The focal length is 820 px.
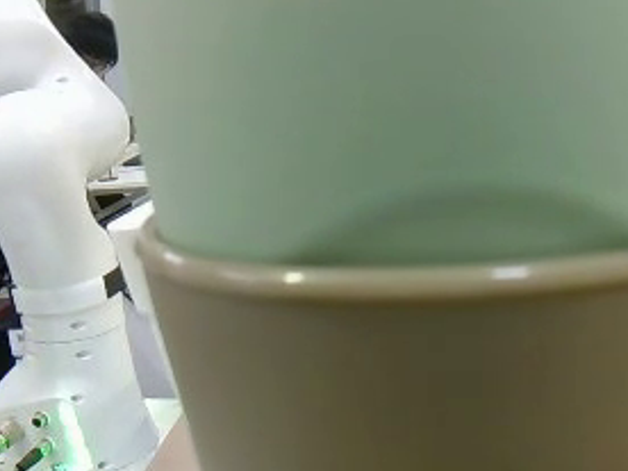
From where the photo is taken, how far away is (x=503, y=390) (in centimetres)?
6.1

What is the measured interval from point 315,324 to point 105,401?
81.4 centimetres

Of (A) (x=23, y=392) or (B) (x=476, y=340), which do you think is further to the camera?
(A) (x=23, y=392)

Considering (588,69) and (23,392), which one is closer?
(588,69)

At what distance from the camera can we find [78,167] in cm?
76.8

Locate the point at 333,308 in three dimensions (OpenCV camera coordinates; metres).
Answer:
(0.001, 0.006, 0.063)

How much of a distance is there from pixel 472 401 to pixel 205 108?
0.03 m

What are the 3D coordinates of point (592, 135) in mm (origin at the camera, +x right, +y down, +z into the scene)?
(21, -8, 58)

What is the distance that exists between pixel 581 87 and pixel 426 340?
0.88 inches

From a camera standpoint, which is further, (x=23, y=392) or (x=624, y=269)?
(x=23, y=392)

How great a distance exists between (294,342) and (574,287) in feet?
0.07

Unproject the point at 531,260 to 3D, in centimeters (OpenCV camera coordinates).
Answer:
(1.6, 0.2, 6.0)

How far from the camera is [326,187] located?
6.3 cm

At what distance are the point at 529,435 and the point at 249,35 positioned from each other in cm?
3.9

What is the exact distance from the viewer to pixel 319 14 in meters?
0.06

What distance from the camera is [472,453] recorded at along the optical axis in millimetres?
63

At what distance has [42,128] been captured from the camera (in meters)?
0.71

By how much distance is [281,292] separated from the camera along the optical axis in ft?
0.21

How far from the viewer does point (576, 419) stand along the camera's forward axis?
6.2 centimetres

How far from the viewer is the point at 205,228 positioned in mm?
71
